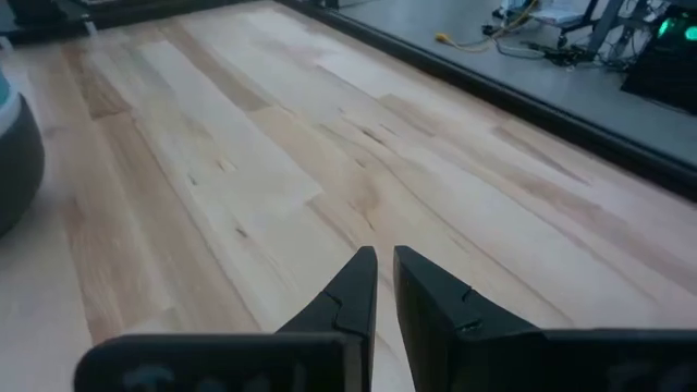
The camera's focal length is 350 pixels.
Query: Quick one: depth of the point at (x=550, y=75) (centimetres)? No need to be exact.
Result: 238 cm.
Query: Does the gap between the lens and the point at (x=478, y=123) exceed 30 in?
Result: No.
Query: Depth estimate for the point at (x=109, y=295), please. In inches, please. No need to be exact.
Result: 9 in.
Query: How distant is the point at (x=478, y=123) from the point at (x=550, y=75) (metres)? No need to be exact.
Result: 2.48 m.
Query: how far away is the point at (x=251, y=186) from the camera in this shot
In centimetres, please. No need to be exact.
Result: 29 cm.
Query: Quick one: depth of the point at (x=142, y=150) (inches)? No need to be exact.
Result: 13 in.
